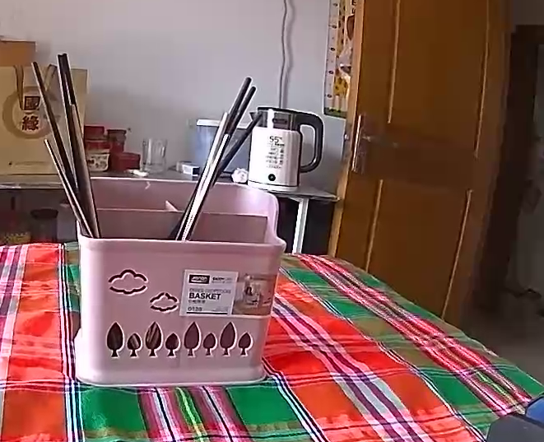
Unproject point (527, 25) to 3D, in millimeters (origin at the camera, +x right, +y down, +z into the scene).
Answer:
(1786, -1430, 2980)

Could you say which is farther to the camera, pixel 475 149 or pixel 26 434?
pixel 475 149

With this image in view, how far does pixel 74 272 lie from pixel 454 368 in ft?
1.44

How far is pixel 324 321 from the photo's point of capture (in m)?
0.54

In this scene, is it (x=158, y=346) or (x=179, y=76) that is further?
(x=179, y=76)

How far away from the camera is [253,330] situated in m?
0.38

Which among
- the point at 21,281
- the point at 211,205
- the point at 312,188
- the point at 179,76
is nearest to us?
the point at 211,205

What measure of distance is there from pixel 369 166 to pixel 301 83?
531mm

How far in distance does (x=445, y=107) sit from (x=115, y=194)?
1.60m

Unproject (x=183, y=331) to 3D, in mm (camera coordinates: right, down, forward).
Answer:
(-64, 79, 354)

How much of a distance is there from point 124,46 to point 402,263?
1217 mm

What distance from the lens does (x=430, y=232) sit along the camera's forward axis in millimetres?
1837

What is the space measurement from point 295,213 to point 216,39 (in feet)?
2.38

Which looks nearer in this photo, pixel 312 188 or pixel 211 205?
pixel 211 205

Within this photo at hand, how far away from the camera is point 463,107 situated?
1.80 metres

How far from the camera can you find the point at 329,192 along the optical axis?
169.2 centimetres

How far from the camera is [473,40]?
1.77m

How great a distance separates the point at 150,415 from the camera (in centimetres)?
30.9

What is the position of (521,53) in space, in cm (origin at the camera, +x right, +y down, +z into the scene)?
(175.2, -124.5, 307.6)

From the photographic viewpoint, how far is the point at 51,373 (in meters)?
0.33

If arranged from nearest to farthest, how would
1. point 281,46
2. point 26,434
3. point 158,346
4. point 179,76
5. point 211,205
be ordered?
point 26,434
point 158,346
point 211,205
point 179,76
point 281,46

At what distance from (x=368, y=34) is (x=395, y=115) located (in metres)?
0.28

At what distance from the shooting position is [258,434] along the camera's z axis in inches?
12.25
